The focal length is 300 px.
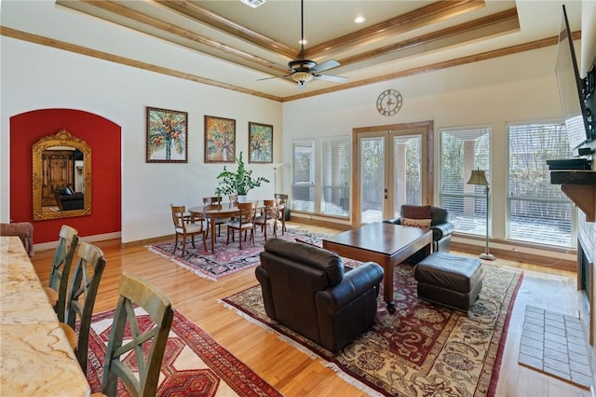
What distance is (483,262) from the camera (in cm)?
487

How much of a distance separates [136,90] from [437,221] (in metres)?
5.82

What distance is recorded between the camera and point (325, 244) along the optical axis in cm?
373

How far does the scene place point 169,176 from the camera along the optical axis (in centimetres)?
627

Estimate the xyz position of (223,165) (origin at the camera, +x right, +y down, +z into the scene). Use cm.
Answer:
(-178, -79, 730)

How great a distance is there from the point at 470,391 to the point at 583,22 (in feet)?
11.6

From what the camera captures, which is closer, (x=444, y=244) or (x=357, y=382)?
(x=357, y=382)

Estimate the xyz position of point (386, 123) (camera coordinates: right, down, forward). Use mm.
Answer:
(1903, -1621, 6566)

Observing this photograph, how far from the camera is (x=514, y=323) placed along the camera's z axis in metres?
2.94

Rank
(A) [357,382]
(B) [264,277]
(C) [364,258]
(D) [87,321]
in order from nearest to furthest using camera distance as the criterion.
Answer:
(D) [87,321], (A) [357,382], (B) [264,277], (C) [364,258]

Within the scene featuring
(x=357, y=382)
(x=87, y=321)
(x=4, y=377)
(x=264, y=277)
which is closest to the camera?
(x=4, y=377)

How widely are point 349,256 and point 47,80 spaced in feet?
17.2

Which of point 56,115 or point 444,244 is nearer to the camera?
point 444,244

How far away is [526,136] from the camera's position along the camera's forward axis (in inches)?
193

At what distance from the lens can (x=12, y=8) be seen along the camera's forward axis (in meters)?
3.76

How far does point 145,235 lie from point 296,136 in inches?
178

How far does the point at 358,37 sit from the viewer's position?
5.34 metres

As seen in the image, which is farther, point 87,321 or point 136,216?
point 136,216

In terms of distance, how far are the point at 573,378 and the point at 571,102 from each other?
2149 mm

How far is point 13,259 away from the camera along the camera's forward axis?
1.86 m

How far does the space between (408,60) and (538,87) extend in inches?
80.7

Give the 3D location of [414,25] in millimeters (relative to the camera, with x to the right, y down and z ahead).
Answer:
(1816, -2685, 4719)

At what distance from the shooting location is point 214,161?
7.09m
